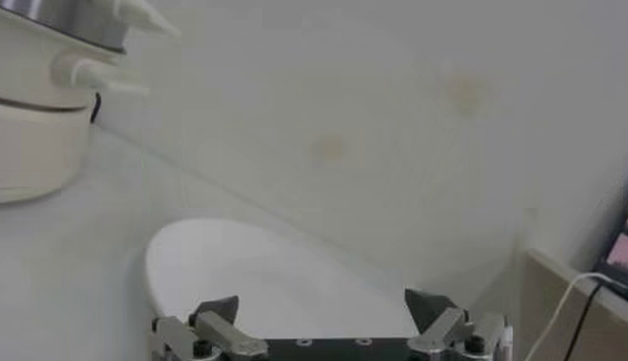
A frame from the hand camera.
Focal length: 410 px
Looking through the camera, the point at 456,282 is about 73.8 centimeters away.
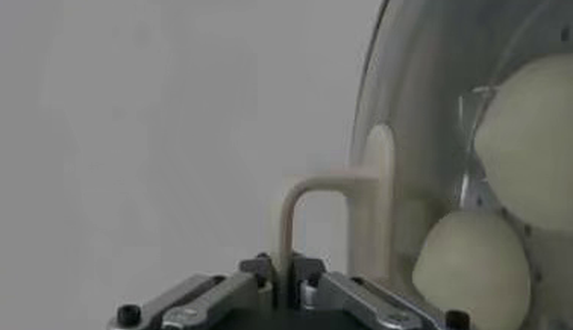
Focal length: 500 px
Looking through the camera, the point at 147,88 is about 48.5 centimeters away.
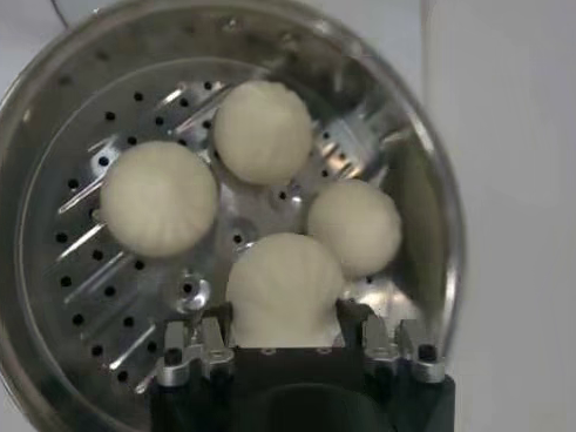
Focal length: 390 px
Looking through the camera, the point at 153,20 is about 23.5 centimeters away.
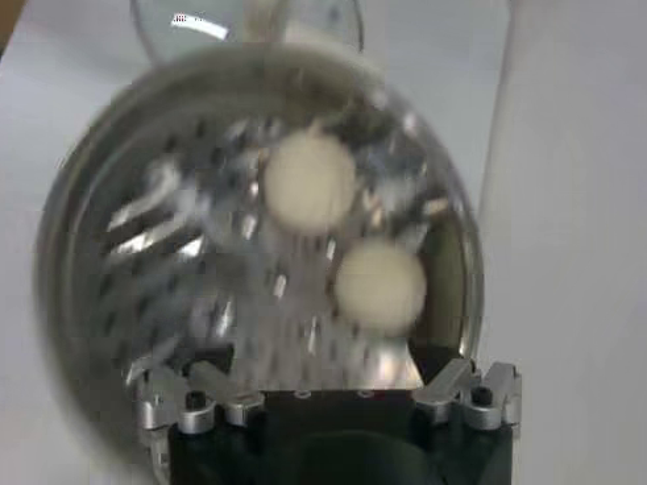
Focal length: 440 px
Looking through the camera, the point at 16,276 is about 39.6 centimeters away.
